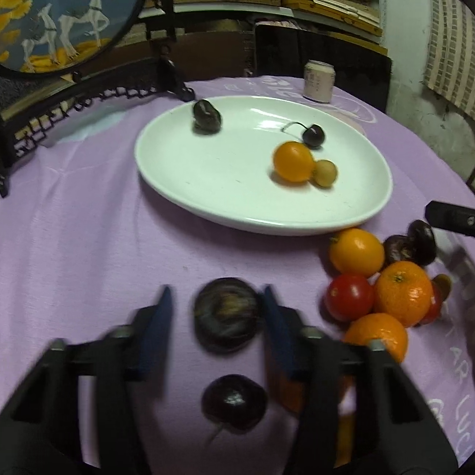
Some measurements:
The dark round mangosteen near x=227, y=316 and the orange fruit near x=293, y=162 sit about 5.2 inches from each other.
The width across the dark round mangosteen works out to 1.3 inches.
Of the orange fruit and the dark round mangosteen, the shallower in depth is the dark round mangosteen.
